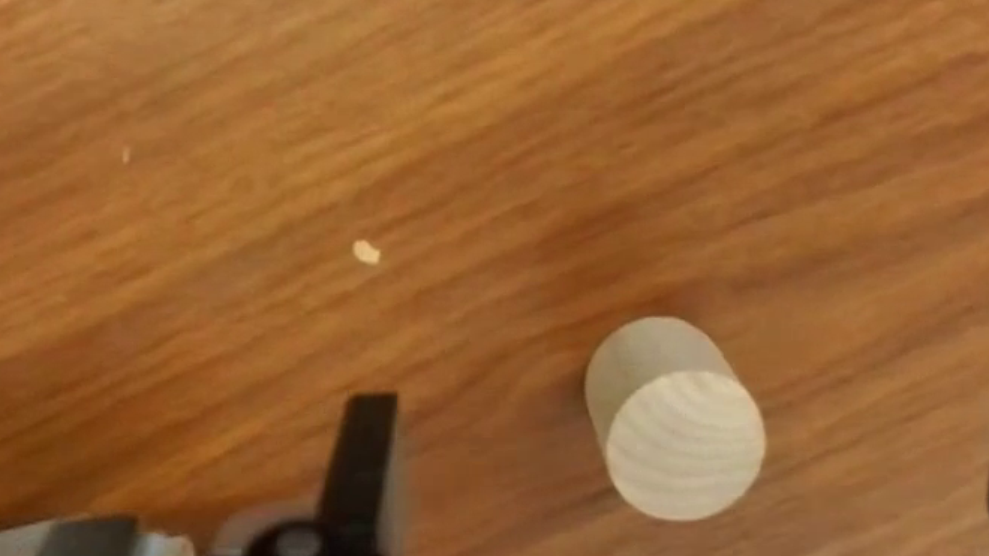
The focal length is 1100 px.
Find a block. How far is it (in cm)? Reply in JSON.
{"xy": [667, 397], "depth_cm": 19.1}
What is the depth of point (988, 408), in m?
0.225
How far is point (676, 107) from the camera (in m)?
0.204
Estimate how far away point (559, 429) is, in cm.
22.3
